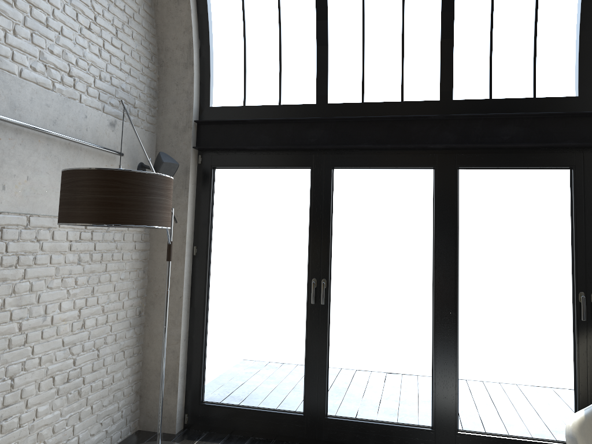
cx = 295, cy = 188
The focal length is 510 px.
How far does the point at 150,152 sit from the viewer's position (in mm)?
4422

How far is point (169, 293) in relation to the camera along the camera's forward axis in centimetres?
435

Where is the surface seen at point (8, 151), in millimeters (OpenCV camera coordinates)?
(-1621, -212, 2890)

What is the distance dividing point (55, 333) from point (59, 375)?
11.0 inches

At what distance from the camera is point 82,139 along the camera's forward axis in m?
3.52

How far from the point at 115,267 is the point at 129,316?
0.46 m

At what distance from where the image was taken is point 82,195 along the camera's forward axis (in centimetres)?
242

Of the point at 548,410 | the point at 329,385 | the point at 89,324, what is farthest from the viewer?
the point at 329,385

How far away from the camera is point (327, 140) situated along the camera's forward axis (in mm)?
4270

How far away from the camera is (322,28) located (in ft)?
14.1

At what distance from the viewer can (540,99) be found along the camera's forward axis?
155 inches

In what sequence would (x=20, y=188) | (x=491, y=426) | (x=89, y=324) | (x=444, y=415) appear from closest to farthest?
1. (x=20, y=188)
2. (x=89, y=324)
3. (x=444, y=415)
4. (x=491, y=426)

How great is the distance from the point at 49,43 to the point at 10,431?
7.62 feet

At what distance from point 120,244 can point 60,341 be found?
0.88 meters

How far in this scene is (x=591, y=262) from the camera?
3762mm

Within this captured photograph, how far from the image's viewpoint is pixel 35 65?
10.1 feet

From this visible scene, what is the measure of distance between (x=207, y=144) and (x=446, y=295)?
2.36 metres

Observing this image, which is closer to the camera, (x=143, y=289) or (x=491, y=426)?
(x=143, y=289)

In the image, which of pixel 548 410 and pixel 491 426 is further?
pixel 548 410

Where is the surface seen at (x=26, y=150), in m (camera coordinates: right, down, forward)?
(-1.59, -0.22, 3.02)

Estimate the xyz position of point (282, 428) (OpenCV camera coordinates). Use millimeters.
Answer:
(-110, 1939, 4145)

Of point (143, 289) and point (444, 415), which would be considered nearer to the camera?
point (444, 415)

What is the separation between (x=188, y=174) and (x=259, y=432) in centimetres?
222
